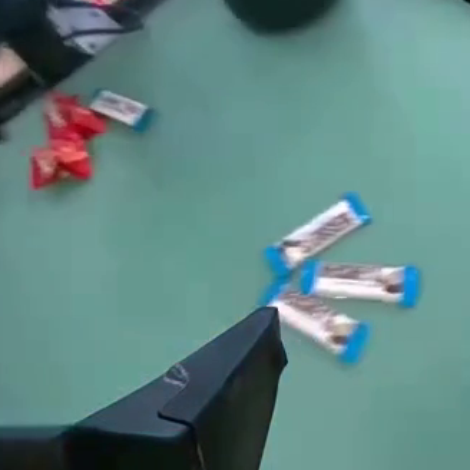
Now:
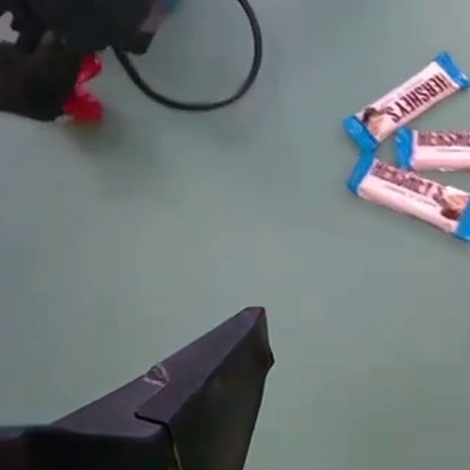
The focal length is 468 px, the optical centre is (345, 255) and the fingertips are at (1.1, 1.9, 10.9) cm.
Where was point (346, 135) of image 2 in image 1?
[264, 262]
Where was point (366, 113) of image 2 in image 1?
[282, 244]
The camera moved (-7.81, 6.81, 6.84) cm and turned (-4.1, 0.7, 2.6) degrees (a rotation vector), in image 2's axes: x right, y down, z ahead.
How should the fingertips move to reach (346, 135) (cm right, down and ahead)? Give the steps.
In image 1: (264, 262)
Lens distortion: small
With the camera's turn undone = (264, 262) rotated by (4.1, -0.7, -2.6) degrees = (258, 232)
Disparity in y = 232 - 135 = 97 px
Pixels from centre = 232 - 255 = -23 px
Depth = (focal length * move down - pixels from centre * move ahead) / disparity = (468 * 6.81 - (-23) * 6.84) / 97 = (3187.08 - (-157.32)) / 97 = 3344.4 / 97 = 34.5 cm
Right of the camera = (x - centre x) * depth / focal length = (346 - 345) * 34.5 / 468 = 0.1 cm
Down from the camera = (y - centre y) * depth / focal length = (135 - 255) * 34.5 / 468 = -8.8 cm
From the fingertips = (right, down, depth) - fingertips = (0.1, -8.8, 34.5) - (1.1, 1.9, 10.9) = (-1.0, -10.7, 23.6) cm
Would the fingertips close on that exact spot? no
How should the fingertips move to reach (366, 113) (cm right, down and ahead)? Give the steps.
In image 1: (282, 244)
Lens distortion: small
With the camera's turn undone = (282, 244) rotated by (4.1, -0.7, -2.6) degrees = (275, 213)
Disparity in y = 213 - 113 = 100 px
Pixels from centre = 213 - 255 = -42 px
Depth = (focal length * move down - pixels from centre * move ahead) / disparity = (468 * 6.81 - (-42) * 6.84) / 100 = (3187.08 - (-287.28)) / 100 = 3474.36 / 100 = 34.7 cm
Right of the camera = (x - centre x) * depth / focal length = (366 - 345) * 34.7 / 468 = 1.6 cm
Down from the camera = (y - centre y) * depth / focal length = (113 - 255) * 34.7 / 468 = -10.5 cm
From the fingertips = (right, down, depth) - fingertips = (1.6, -10.5, 34.7) - (1.1, 1.9, 10.9) = (0.5, -12.4, 23.8) cm
Would the fingertips close on that exact spot? no
